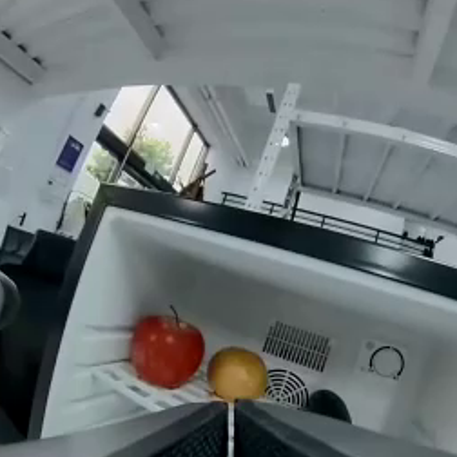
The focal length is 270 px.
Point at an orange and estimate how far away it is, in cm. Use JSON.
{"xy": [236, 374], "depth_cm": 26.9}
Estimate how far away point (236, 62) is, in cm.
168.1
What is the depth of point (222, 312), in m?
0.399
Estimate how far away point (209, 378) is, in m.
0.285
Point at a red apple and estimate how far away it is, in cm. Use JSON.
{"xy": [165, 349], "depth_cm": 25.8}
